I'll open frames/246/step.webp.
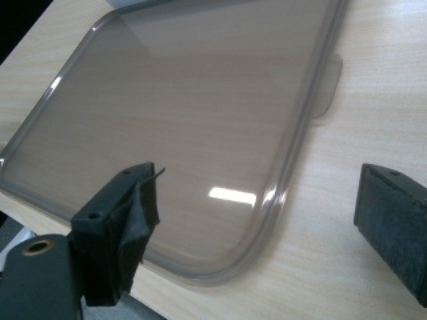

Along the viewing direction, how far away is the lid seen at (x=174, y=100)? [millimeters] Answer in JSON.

{"result_mm": 229}

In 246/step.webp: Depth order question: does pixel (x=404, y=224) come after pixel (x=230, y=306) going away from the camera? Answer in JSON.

{"result": false}

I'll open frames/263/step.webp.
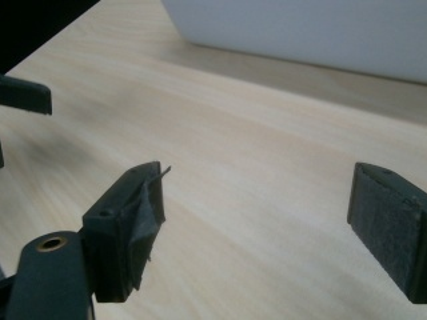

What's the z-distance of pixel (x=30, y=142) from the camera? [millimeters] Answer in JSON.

{"result_mm": 312}

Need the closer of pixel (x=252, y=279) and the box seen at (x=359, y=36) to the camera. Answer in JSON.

{"result": "pixel (x=252, y=279)"}

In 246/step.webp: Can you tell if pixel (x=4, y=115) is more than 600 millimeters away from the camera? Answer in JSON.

{"result": false}

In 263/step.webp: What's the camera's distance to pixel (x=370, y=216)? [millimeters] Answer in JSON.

{"result_mm": 87}

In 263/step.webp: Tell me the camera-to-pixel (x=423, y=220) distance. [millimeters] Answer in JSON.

{"result_mm": 65}

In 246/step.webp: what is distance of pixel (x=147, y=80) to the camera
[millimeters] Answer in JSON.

{"result_mm": 261}

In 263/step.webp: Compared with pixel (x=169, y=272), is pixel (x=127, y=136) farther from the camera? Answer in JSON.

{"result": true}

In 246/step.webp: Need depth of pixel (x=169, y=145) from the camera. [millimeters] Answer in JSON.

{"result_mm": 206}

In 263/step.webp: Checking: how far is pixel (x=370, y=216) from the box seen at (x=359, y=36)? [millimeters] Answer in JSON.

{"result_mm": 146}

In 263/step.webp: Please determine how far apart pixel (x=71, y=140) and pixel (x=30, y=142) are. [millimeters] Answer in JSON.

{"result_mm": 61}

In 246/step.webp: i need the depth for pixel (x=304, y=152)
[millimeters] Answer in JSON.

{"result_mm": 152}

